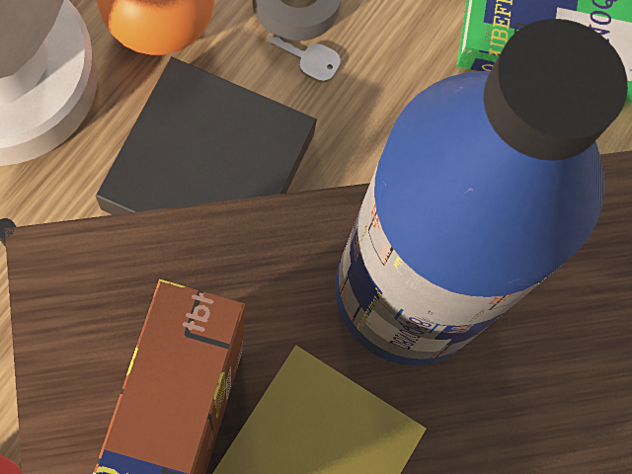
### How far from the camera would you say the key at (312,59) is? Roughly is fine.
about 65cm

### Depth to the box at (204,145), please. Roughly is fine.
about 60cm

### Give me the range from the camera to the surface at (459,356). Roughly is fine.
about 39cm

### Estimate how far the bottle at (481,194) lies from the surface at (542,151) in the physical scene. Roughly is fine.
about 3cm

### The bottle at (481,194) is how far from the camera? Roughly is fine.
about 24cm

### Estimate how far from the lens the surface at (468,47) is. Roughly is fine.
about 64cm

